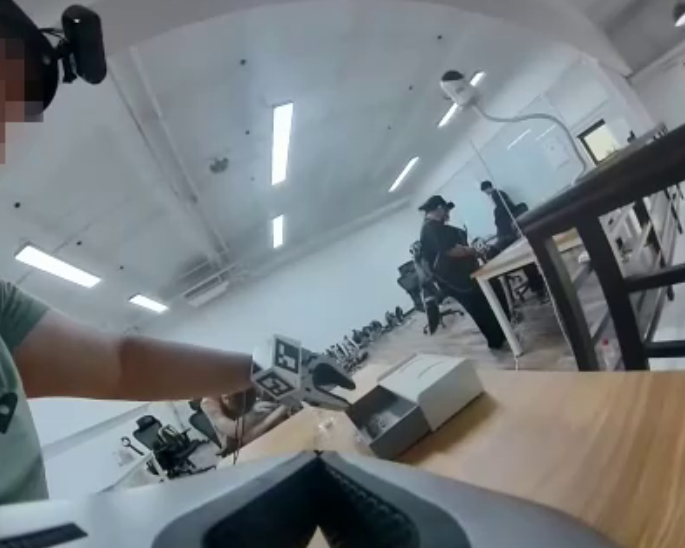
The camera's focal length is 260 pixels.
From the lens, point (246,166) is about 3.87 m away.
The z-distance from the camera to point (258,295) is 5.57 m.
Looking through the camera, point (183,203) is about 3.40 m away.
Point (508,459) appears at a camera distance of 0.27 m.
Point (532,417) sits 0.32 m from the camera.
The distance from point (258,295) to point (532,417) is 5.67 m.
